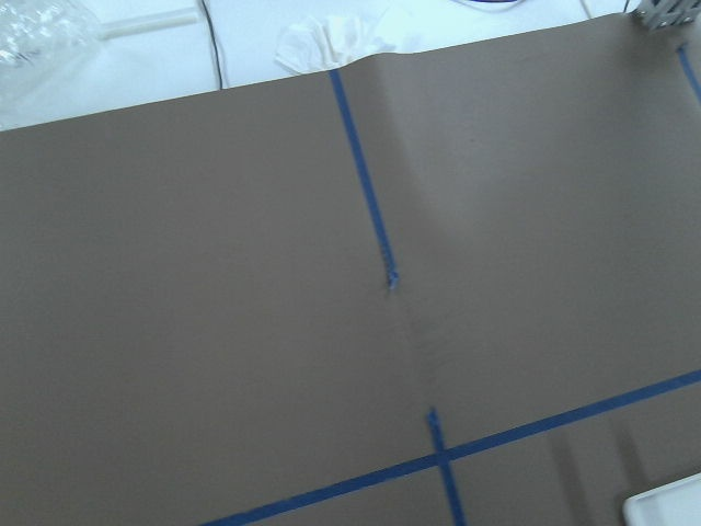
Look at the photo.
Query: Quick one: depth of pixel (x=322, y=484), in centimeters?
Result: Close to 42.1 cm.
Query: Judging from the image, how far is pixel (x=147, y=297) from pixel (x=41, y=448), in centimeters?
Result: 14.7 cm or so.
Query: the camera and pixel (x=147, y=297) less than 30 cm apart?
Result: Nope
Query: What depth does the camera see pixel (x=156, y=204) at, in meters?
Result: It's about 0.484 m away.
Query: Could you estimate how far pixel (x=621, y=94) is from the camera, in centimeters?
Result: 54.8 cm.
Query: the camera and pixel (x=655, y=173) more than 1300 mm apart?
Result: Nope
